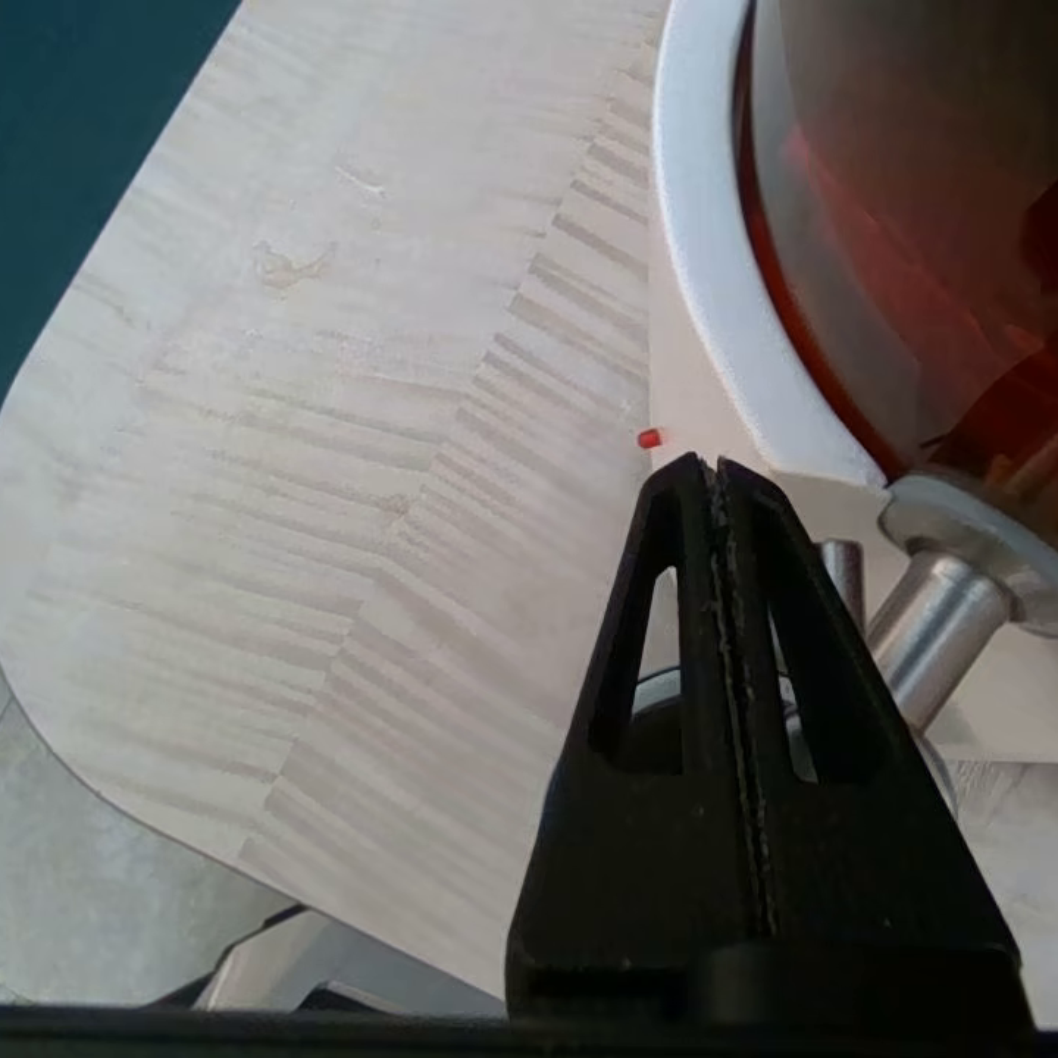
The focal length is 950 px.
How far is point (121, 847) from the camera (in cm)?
109.2
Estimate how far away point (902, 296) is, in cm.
12.1
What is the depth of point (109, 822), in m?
1.096
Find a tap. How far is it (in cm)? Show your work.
Position in the image: (942, 631)
Edge pixels: (898, 479), (993, 635)
Span in the image = √((993 − 898)² + (635 − 479)²) = 183 px
Actual span ≈ 2.5 cm
Depth = focal length × actual span ÷ span in the image = 950 × 2.5 ÷ 183 = 13.0 cm
